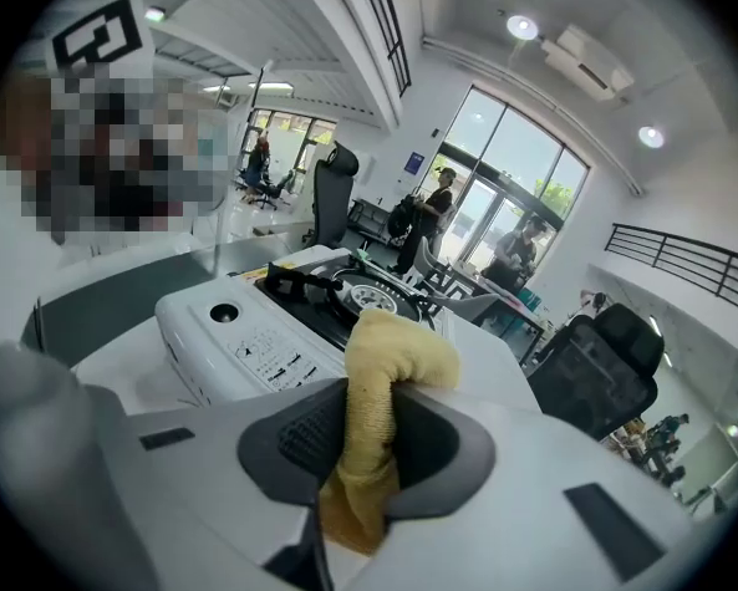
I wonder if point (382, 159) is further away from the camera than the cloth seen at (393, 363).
yes
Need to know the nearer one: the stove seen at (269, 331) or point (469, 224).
the stove seen at (269, 331)
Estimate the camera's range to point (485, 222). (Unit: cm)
361.2cm
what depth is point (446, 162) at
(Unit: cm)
338.3cm
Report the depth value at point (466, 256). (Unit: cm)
400.1cm
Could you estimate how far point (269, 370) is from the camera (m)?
0.114m
